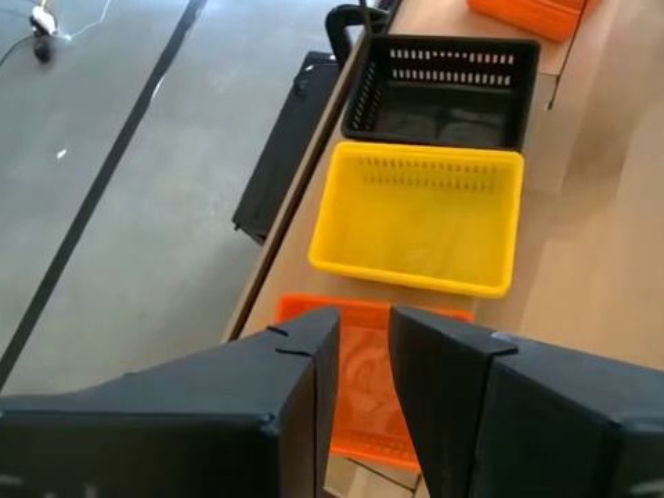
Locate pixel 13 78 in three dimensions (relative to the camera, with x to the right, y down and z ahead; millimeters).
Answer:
(-1499, -802, 2063)

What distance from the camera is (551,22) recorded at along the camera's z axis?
488mm

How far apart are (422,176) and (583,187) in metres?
0.169

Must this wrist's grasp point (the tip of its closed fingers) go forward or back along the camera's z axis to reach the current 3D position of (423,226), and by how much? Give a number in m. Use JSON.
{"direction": "forward", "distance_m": 0.311}

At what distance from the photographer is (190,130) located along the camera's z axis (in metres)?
1.679

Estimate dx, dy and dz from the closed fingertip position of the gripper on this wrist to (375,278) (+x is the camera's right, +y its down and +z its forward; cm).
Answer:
(2.8, 0.5, 27.1)

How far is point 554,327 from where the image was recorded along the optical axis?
41.0 cm

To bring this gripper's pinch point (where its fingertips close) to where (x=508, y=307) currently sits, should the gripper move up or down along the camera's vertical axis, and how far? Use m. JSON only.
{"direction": "down", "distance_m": 0.035}

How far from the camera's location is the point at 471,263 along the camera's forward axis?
0.403 metres

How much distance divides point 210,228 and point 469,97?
1.177 metres

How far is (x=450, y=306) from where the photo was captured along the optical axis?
0.389 m

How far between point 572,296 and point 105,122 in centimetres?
189.4

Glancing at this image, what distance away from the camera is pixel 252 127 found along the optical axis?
1606 millimetres

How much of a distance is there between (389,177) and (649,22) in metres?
0.342

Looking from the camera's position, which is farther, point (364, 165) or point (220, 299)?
point (220, 299)

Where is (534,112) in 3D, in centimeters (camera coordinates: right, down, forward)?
(21.8, -14.6, 48.5)

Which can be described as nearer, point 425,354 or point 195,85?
point 425,354

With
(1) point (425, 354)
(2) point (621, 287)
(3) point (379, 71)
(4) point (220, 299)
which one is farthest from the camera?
(4) point (220, 299)

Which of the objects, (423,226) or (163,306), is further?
(163,306)

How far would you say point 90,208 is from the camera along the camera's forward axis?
167.5 cm

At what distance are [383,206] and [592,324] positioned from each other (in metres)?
0.216

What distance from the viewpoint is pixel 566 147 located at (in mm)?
463

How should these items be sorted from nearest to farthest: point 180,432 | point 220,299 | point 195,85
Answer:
point 180,432
point 220,299
point 195,85

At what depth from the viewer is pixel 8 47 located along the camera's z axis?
2.151 meters

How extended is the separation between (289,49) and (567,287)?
154.9 centimetres

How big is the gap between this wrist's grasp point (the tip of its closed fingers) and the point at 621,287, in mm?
391

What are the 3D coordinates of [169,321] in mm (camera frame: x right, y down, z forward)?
(-519, 232, 1415)
